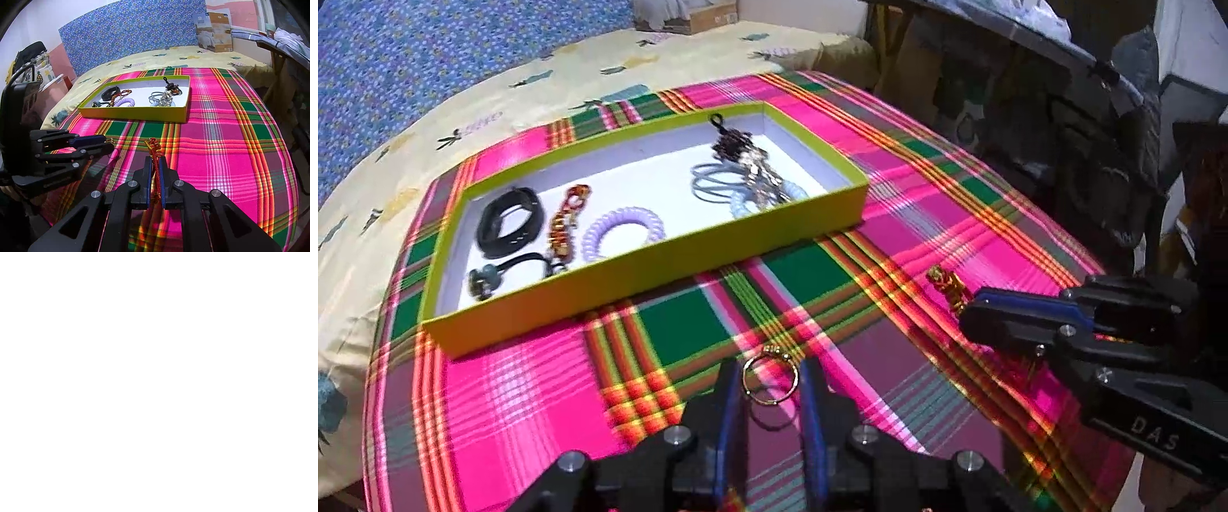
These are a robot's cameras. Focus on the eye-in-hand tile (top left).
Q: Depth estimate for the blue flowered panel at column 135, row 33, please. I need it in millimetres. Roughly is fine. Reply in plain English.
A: It's 1077 mm away.
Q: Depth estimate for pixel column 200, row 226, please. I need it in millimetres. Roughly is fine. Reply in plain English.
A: Maybe 41 mm.
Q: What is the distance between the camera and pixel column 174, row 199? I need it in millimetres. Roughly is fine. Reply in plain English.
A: The camera is 67 mm from pixel column 174, row 199.
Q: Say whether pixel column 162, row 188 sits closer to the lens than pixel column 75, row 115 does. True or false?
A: True.
